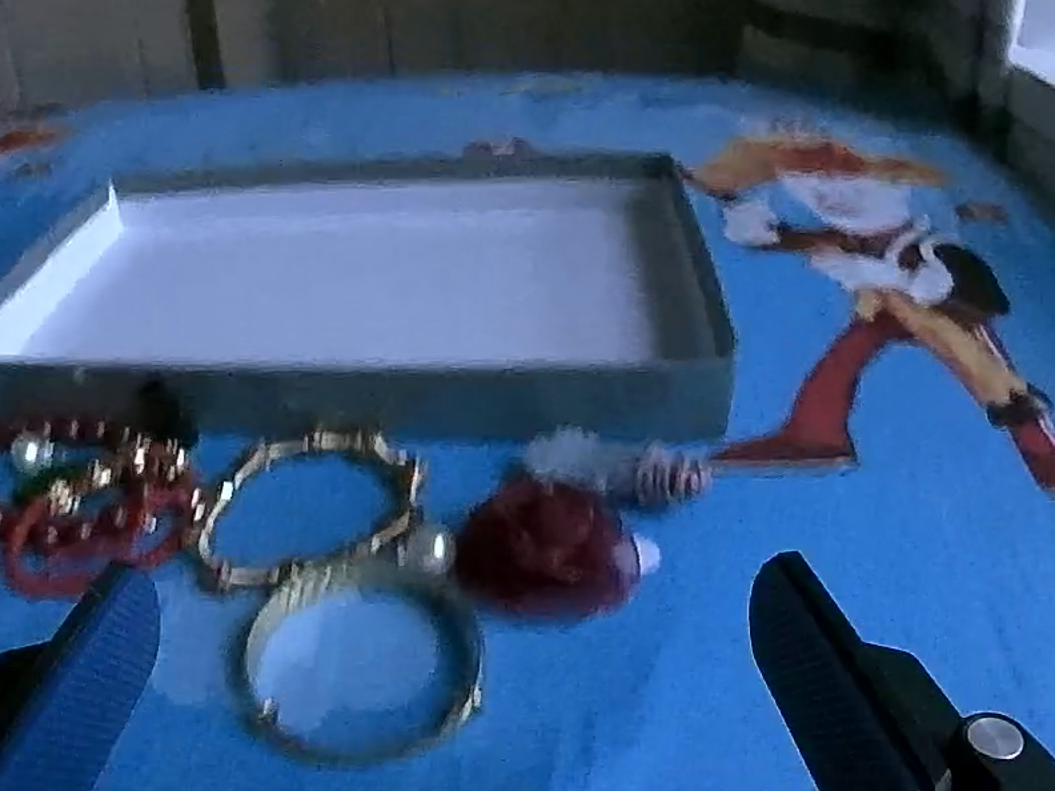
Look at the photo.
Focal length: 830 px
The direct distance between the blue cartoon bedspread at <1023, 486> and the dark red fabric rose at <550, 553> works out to 16.6 centimeters.
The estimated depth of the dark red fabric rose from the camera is 20.1 centimeters.
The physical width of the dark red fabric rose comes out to 4.8 centimeters.
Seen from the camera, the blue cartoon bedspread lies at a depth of 22.4 centimeters.
